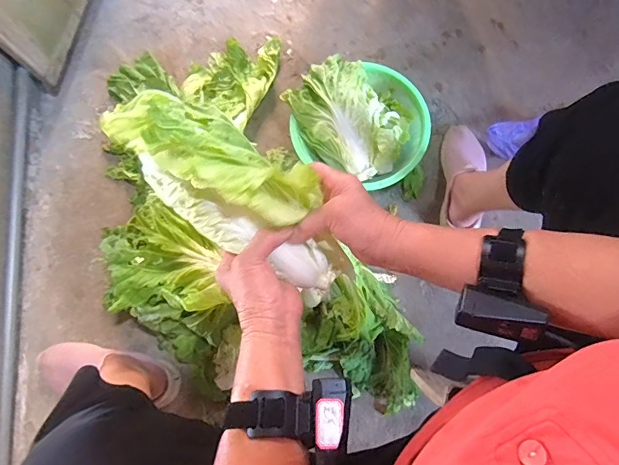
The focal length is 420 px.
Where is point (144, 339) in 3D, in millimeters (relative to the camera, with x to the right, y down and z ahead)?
(-328, 212, 875)

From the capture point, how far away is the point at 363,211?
0.403m

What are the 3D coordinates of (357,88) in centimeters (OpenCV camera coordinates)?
(9.9, -29.4, 82.7)

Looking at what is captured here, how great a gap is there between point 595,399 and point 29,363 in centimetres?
96.6

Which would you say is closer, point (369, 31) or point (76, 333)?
point (76, 333)

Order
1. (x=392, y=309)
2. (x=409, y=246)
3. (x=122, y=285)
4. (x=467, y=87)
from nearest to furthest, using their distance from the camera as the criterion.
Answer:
1. (x=409, y=246)
2. (x=122, y=285)
3. (x=392, y=309)
4. (x=467, y=87)

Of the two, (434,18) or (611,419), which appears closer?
(611,419)

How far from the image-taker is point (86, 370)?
22.73 inches

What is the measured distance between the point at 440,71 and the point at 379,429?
0.798 m

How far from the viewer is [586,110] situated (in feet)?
1.617

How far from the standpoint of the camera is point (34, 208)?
3.032 ft

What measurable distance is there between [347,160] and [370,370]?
413 mm

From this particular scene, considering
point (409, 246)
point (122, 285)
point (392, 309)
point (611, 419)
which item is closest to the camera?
point (611, 419)

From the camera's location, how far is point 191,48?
1024mm

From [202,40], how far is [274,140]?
1.098 feet

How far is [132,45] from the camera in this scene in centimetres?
103.4

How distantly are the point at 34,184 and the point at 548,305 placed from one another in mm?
1003

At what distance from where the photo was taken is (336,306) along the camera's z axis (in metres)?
0.820

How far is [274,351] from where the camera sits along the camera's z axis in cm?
38.3

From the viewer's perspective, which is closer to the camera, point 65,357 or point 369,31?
point 65,357

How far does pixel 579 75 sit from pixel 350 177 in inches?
34.52

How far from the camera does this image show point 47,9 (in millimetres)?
895

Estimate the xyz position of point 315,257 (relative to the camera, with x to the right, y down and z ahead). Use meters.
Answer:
(0.008, 0.026, 0.450)
